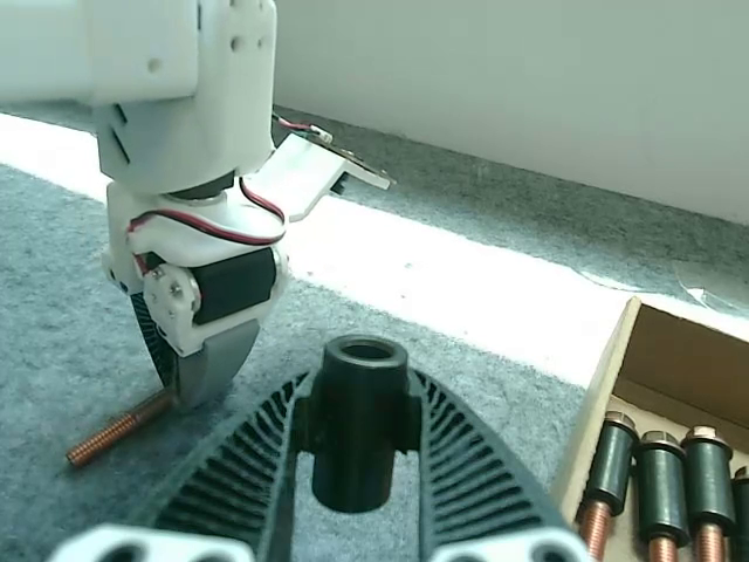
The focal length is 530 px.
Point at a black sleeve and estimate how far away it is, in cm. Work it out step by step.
Position in the image: (357, 433)
Edge pixels: (352, 513), (374, 336)
Size in pixels = √((374 − 352)² + (513 − 336)²) = 178 px
Actual size ≈ 4.1 cm
Depth = focal length × actual size / size in pixels = 530 × 4.1 / 178 = 12.2 cm
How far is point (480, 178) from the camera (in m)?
0.441
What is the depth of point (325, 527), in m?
0.208
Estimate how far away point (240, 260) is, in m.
0.180
